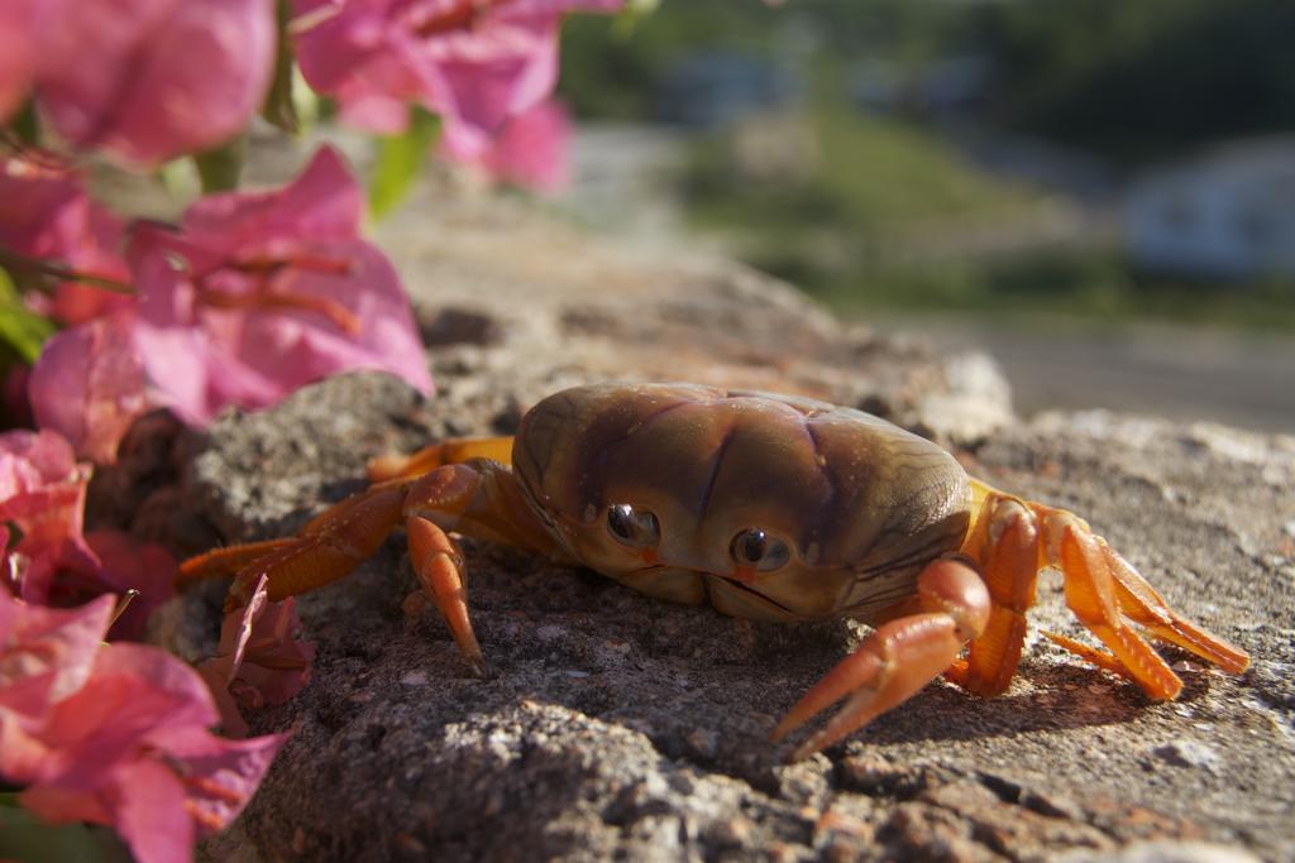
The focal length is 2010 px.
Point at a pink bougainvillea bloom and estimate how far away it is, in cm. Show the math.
Position in the image: (268, 298)
Edges: (137, 324), (395, 274)
Apparent span = √((395 - 137)² + (324 - 274)²) = 263 px
Physical span ≈ 3.7 cm
Distance = focal length × physical span / apparent span = 2010 × 3.7 / 263 = 28.3 cm
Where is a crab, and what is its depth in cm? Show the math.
Position in the image: (750, 538)
Edges: (191, 561), (1247, 662)
Apparent span = √((1247 - 191)² + (662 - 561)²) = 1061 px
Physical span ≈ 15.3 cm
Distance = focal length × physical span / apparent span = 2010 × 15.3 / 1061 = 29.0 cm
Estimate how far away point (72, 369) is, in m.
0.29
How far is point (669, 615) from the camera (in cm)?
30.9
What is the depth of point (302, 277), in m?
0.29
